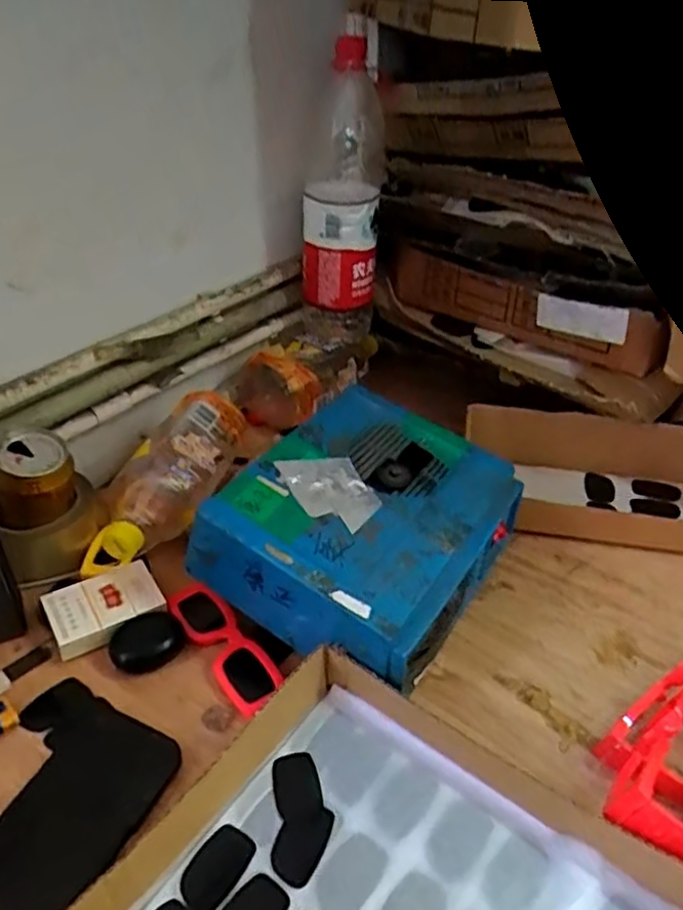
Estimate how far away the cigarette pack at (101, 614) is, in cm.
57.8
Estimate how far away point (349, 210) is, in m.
0.745
